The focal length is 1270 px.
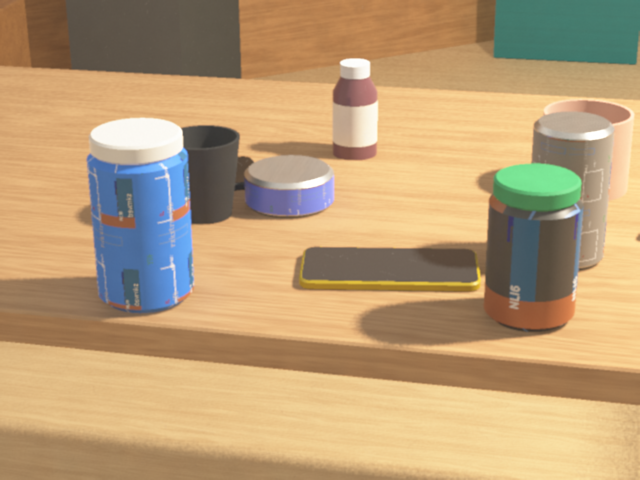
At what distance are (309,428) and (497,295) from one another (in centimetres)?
114.9

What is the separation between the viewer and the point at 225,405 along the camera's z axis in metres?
2.142

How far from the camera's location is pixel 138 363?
227.8 cm

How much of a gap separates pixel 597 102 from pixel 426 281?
1.099 feet

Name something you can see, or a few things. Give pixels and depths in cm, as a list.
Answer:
- phone (390, 269): 105.6 cm

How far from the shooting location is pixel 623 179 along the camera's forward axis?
121.8 centimetres

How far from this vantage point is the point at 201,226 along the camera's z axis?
3.825ft

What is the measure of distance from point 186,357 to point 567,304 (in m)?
0.297

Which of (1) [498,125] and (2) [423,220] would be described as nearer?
(2) [423,220]

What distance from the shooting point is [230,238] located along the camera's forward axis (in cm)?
114.0

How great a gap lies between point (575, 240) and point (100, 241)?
36.4cm

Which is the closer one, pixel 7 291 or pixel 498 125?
pixel 7 291

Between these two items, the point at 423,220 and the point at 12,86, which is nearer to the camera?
the point at 423,220

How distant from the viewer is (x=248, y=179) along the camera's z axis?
3.895ft

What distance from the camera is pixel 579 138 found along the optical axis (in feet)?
3.346

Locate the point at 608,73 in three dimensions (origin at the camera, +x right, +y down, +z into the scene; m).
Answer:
(0.899, -0.519, 3.953)

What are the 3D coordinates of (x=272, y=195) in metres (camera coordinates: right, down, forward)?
(-0.044, -0.041, 1.171)

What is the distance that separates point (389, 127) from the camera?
142.3cm
